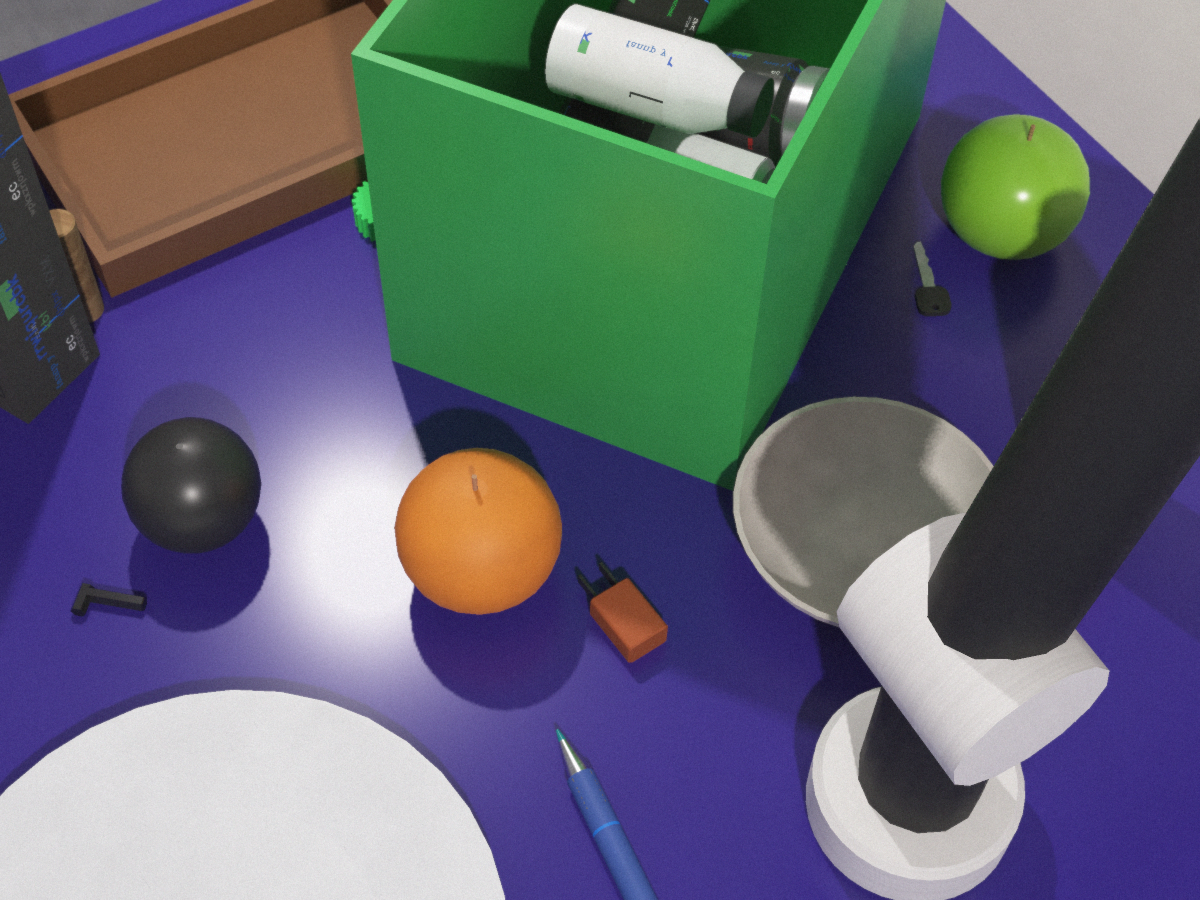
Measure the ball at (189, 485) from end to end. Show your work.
Real span ≈ 6.5 cm
Edge pixels: (121, 485), (260, 485)
Span in pixels = 260 - 121 = 139 px
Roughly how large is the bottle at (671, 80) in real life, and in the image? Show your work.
Real span ≈ 11.4 cm
Edge pixels: (550, 43), (769, 110)
Span in pixels = sqrt((769 - 550)^2 + (110 - 43)^2) = 229 px
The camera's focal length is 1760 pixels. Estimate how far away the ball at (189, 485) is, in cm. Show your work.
Distance from the camera = focal length * real span / span in pixels = 1760 * 6.5 / 139 = 82.3 cm
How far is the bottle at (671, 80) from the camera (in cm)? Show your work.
Distance from the camera = focal length * real span / span in pixels = 1760 * 11.4 / 229 = 87.6 cm
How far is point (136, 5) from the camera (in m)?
2.076
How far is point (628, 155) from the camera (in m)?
0.746
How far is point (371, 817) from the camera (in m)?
0.793
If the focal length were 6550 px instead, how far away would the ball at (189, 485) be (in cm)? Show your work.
Distance from the camera = focal length * real span / span in pixels = 6550 * 6.5 / 139 = 306.3 cm
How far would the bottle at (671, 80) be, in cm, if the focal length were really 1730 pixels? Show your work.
Distance from the camera = focal length * real span / span in pixels = 1730 * 11.4 / 229 = 86.1 cm
